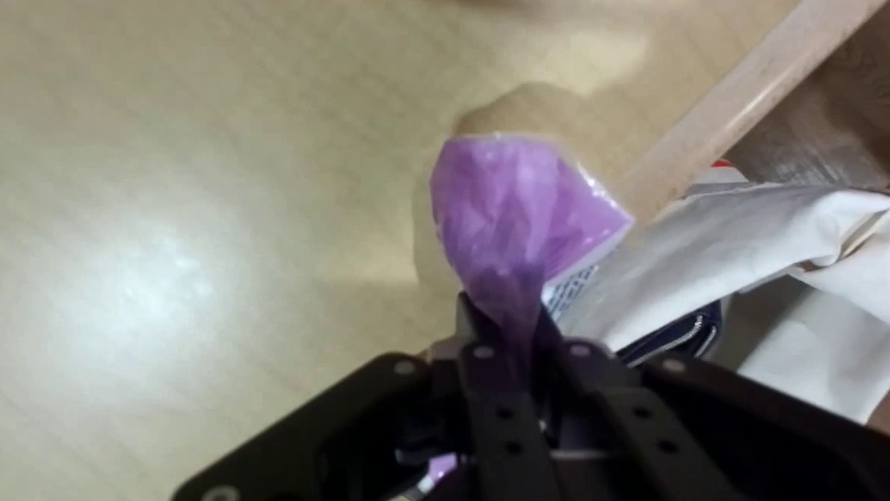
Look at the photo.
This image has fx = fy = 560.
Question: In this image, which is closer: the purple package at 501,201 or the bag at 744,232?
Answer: The closer one is the purple package.

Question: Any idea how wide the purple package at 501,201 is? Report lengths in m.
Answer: Around 0.047 m across.

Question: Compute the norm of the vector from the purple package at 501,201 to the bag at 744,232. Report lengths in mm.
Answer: Looks like 202 mm.

